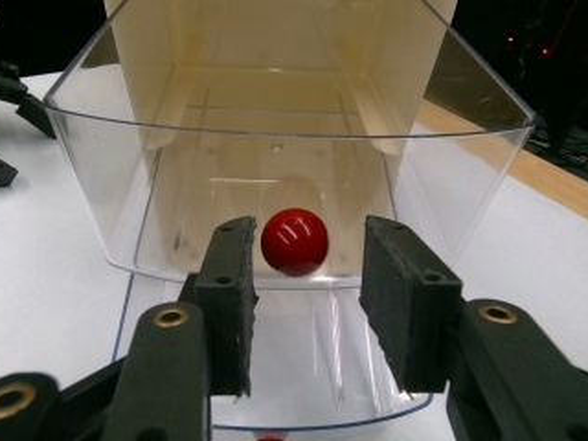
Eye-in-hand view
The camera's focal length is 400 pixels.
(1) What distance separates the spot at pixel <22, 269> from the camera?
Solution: around 249 millimetres
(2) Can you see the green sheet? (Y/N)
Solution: N
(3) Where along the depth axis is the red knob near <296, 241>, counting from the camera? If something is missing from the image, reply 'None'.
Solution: around 105 millimetres
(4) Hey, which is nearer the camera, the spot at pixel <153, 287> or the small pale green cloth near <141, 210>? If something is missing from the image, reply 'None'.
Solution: None
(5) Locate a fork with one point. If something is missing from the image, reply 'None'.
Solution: None
